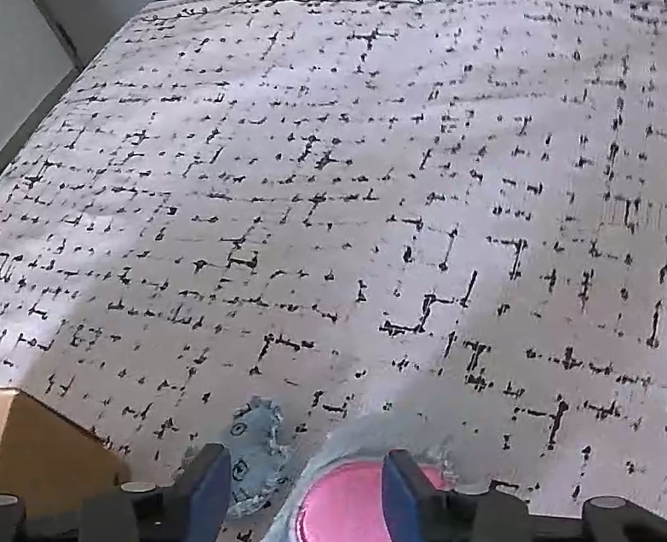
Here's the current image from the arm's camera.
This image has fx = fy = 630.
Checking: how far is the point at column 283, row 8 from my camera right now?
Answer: 59.8 centimetres
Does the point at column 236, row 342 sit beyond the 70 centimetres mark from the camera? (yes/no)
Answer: no
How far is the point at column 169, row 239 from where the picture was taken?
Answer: 44.7 centimetres
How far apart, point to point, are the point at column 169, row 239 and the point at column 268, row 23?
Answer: 26.7 centimetres
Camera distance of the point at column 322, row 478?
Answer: 21.5 centimetres
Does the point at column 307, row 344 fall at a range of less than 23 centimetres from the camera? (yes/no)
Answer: no
